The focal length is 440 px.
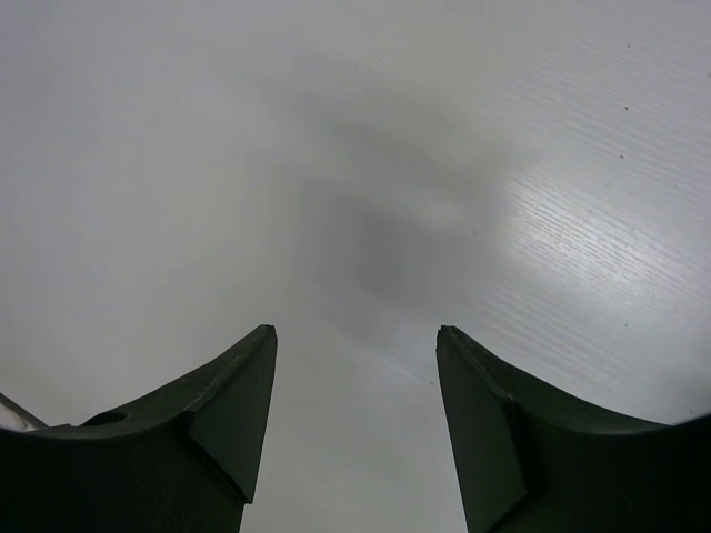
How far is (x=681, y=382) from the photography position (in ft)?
0.868

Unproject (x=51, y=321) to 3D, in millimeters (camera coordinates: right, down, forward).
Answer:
(-277, 44, 384)

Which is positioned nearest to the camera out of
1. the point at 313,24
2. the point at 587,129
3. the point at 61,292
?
the point at 587,129

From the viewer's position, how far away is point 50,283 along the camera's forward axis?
376 millimetres

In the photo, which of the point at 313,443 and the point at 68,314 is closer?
the point at 313,443

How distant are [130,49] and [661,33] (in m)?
0.344

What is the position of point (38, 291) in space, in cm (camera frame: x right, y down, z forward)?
(-28.7, 1.7, 38.1)

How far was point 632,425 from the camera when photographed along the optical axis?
0.066m

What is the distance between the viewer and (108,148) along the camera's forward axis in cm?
33.7

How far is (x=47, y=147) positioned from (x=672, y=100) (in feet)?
1.453

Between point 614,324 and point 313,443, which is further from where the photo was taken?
point 313,443

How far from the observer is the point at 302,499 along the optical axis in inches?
13.76

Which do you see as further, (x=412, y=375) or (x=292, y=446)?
(x=292, y=446)

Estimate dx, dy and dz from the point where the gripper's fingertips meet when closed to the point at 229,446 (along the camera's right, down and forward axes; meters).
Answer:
(-0.027, 0.018, -0.052)

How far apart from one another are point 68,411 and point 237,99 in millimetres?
323

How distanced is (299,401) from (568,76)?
0.928 ft

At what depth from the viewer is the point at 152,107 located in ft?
1.052

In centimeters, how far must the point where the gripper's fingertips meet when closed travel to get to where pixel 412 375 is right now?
17.1

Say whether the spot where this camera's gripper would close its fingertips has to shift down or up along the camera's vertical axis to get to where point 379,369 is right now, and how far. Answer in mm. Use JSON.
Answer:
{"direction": "down", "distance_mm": 48}

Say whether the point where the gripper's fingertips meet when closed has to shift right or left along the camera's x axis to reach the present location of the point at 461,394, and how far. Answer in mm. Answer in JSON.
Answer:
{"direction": "right", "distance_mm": 29}

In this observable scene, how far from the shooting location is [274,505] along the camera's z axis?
35.8 centimetres

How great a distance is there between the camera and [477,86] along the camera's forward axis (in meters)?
0.263

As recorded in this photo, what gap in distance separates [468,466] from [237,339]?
260mm

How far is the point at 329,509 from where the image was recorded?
34.5cm

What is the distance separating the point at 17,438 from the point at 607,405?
311mm

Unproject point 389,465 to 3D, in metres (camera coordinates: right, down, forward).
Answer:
(0.019, 0.145, 0.325)

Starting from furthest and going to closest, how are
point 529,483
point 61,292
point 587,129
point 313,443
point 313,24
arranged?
point 61,292 → point 313,443 → point 313,24 → point 587,129 → point 529,483
